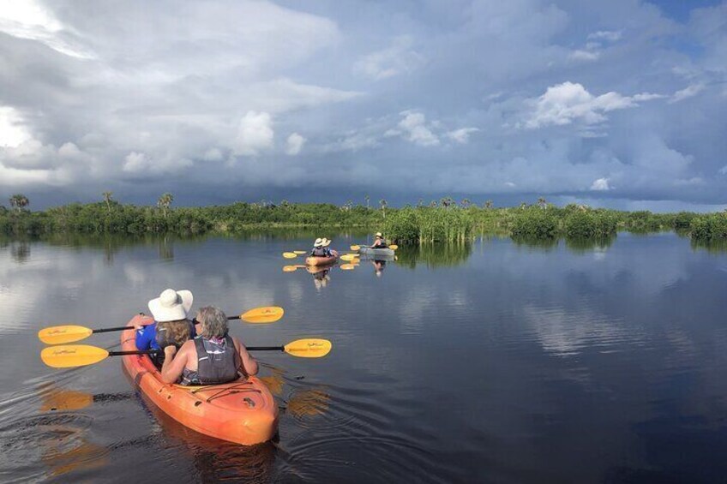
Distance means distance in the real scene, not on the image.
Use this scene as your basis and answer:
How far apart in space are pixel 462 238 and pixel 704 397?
3412 centimetres

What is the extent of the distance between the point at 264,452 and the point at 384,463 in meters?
1.44

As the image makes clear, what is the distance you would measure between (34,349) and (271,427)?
763 centimetres

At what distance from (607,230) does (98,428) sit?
61.1 metres

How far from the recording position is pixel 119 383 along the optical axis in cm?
878

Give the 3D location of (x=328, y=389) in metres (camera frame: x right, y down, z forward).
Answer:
(-0.56, 2.39, 8.47)

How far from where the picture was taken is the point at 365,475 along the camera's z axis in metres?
5.86

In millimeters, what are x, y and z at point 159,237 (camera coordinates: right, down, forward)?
(-23043, -483, 58969)

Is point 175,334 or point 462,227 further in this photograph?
point 462,227

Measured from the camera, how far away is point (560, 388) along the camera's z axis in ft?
28.6

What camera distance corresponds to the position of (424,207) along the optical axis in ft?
155

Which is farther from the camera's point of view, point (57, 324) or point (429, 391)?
point (57, 324)

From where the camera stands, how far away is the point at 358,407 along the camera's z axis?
305 inches

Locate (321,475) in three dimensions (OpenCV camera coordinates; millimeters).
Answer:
(-476, 2628, 5875)

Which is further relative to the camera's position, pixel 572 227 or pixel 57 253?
pixel 572 227

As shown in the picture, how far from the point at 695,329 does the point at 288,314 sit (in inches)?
416

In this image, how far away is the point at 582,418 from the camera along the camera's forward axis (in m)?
7.52

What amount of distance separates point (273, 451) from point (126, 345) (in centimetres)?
440

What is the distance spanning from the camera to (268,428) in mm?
6230

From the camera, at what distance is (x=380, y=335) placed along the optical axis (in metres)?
12.3

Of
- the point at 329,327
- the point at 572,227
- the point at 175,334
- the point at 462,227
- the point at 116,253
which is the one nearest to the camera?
the point at 175,334

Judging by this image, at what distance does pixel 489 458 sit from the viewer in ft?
20.6

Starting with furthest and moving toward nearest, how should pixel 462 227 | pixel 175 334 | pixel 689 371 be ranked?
pixel 462 227, pixel 689 371, pixel 175 334
